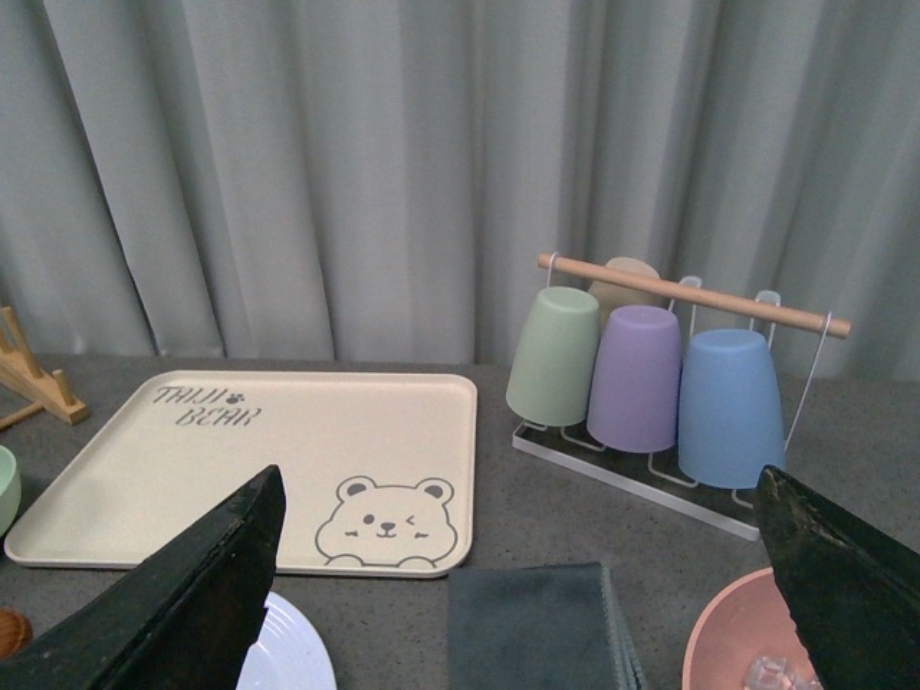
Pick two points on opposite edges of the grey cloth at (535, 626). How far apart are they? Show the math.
Actual span ≈ 12.0 cm
Edges: (449, 626), (626, 626)
Span in pixels = 626 - 449 = 177 px
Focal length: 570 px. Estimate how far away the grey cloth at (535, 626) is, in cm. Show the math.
Depth = focal length · actual span / span in pixels = 570 · 12.0 / 177 = 38.6 cm
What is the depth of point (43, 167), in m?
0.601
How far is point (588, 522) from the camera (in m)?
0.481
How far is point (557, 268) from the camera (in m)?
0.531
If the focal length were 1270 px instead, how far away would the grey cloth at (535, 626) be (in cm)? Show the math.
Depth = focal length · actual span / span in pixels = 1270 · 12.0 / 177 = 86.1 cm
